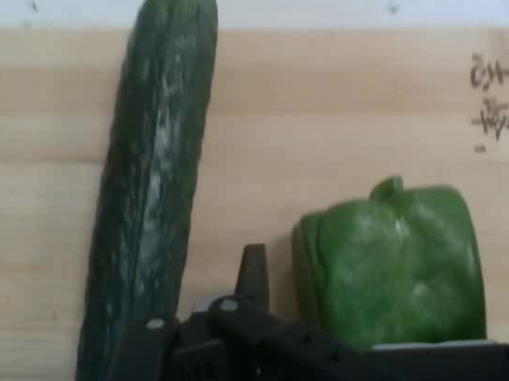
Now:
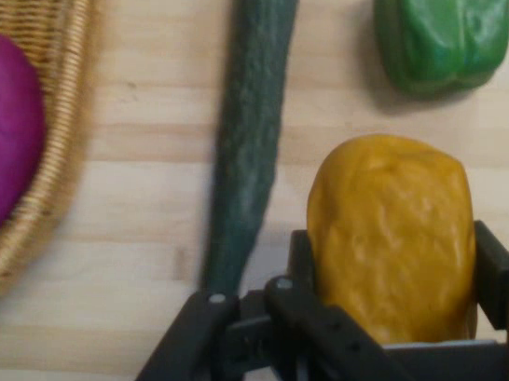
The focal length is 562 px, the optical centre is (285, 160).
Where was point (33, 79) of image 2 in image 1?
out of view
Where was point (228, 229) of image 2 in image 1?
out of view
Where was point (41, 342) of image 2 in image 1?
out of view
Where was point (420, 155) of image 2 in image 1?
out of view
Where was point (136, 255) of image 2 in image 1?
out of view
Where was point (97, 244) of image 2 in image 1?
out of view
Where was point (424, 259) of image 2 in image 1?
out of view
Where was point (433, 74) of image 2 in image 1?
out of view
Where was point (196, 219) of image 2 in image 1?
out of view
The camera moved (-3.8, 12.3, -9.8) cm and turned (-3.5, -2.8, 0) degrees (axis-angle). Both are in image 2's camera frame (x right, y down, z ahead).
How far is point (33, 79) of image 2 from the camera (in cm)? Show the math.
In image 1: out of view, so can't triangulate
Depth ~ 33.6 cm
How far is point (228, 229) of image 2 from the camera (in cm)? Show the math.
In image 1: out of view, so can't triangulate
Depth ~ 32.1 cm
